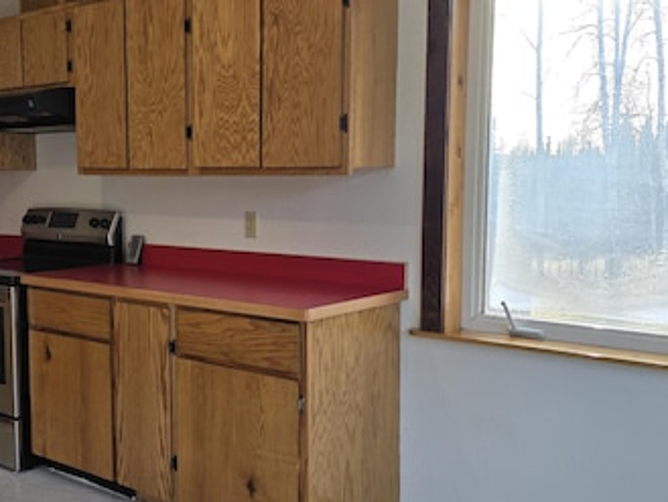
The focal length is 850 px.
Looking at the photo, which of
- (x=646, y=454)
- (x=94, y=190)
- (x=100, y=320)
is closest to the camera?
(x=646, y=454)

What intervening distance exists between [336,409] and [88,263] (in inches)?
66.8

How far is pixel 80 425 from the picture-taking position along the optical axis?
133 inches

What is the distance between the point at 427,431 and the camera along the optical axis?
3154mm

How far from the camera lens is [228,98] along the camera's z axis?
313cm

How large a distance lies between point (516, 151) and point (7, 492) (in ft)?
7.89

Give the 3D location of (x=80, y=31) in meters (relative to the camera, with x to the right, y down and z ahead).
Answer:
(-1.10, -0.96, 3.61)

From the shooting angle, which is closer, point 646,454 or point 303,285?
point 646,454

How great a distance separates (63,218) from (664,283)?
8.97 ft

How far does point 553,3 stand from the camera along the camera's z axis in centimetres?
288

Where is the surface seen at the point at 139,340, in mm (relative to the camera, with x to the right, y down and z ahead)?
(-738, 338, 3140)

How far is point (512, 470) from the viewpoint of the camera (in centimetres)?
297

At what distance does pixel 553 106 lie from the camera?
2.90m

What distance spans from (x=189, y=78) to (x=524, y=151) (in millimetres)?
1260

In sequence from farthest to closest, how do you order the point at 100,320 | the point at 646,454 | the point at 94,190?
the point at 94,190 > the point at 100,320 > the point at 646,454

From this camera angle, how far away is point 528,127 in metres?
2.95

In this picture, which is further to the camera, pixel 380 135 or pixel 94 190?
pixel 94 190

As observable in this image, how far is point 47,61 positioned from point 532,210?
226cm

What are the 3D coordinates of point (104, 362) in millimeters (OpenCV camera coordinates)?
(-909, 442, 3265)

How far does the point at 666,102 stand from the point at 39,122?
269cm

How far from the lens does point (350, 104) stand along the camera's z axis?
287 centimetres

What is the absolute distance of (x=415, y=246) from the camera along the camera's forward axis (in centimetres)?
313

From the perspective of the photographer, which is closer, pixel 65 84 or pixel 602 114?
pixel 602 114
